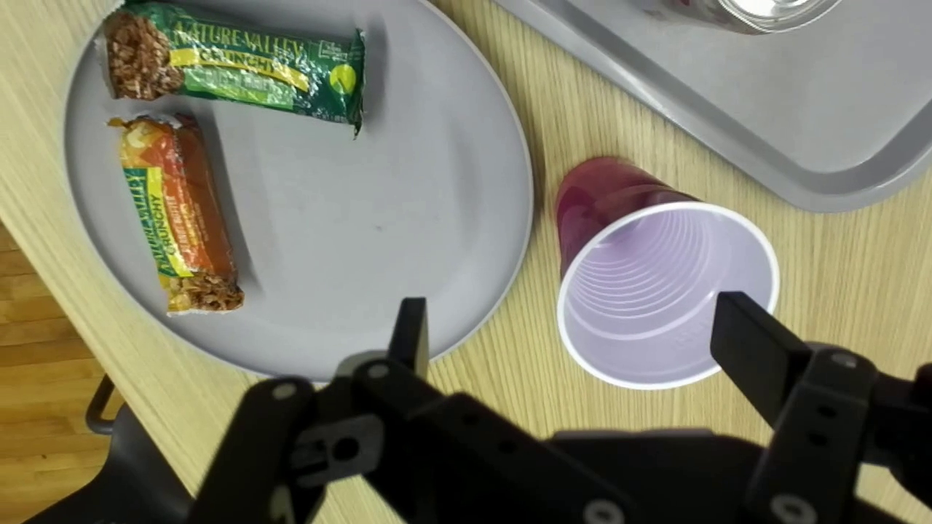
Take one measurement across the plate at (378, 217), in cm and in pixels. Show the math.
Physical span ≈ 26.5 cm
Opposite edges: (71, 191), (533, 191)
Span in the image = 533 − 71 = 462 px
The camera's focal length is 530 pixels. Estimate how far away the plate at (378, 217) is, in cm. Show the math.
Depth = focal length × physical span / span in the image = 530 × 26.5 / 462 = 30.4 cm
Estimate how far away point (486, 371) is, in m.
0.386
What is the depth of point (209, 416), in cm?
40.0
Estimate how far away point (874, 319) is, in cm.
36.6
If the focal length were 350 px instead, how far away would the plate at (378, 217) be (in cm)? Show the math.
Depth = focal length × physical span / span in the image = 350 × 26.5 / 462 = 20.1 cm
